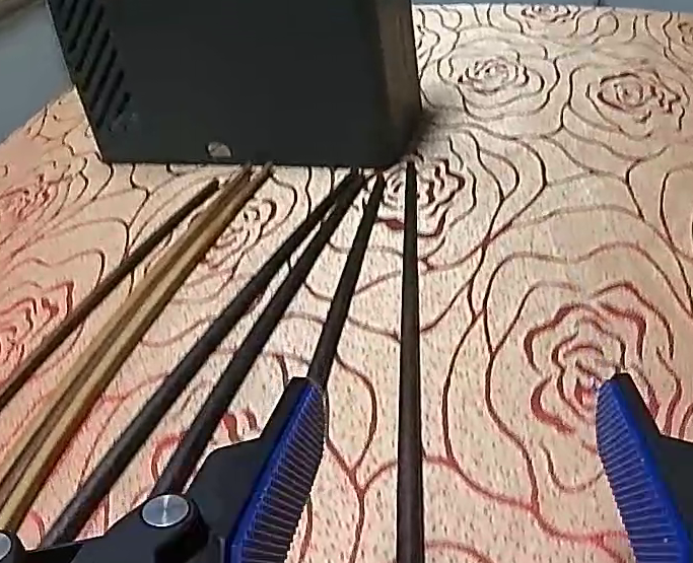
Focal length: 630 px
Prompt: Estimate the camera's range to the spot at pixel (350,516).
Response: 0.181 m

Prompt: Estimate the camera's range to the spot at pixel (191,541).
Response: 0.078 m

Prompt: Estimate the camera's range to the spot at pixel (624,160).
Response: 0.299 m

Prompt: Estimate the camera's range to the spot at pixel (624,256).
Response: 0.245 m

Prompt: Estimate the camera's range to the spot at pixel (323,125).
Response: 0.322 m

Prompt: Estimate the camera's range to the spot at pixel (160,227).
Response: 0.315 m

